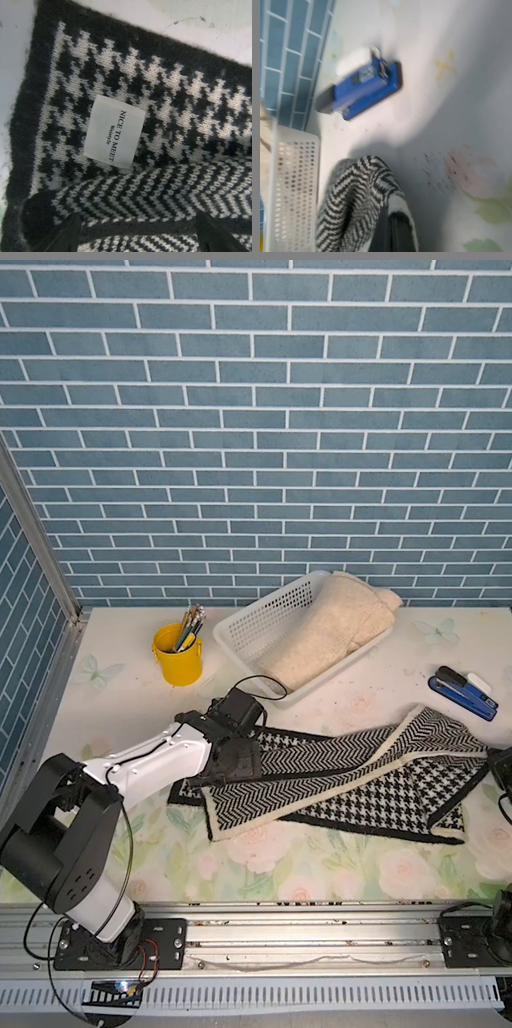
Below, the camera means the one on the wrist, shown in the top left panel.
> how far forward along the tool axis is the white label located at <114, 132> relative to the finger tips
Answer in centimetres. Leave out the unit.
4.0
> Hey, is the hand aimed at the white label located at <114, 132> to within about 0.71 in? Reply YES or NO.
NO
